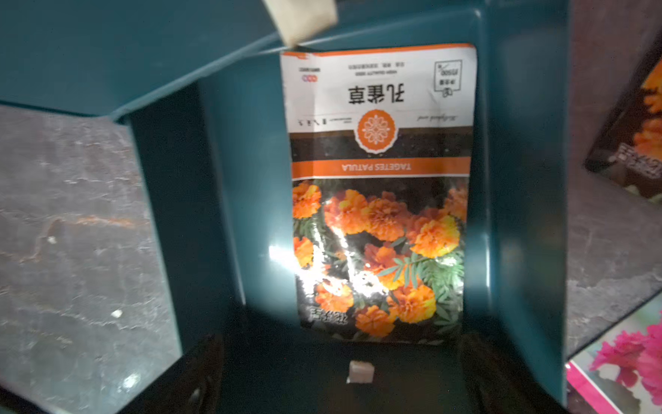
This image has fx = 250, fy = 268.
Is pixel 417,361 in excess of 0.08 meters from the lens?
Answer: Yes.
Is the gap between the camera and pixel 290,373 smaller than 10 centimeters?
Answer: No.
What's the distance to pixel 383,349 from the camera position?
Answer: About 17.1 centimeters.
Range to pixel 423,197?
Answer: About 15.6 centimeters.
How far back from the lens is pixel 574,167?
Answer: About 14.7 centimeters.
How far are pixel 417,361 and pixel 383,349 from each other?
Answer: About 2.3 centimeters.
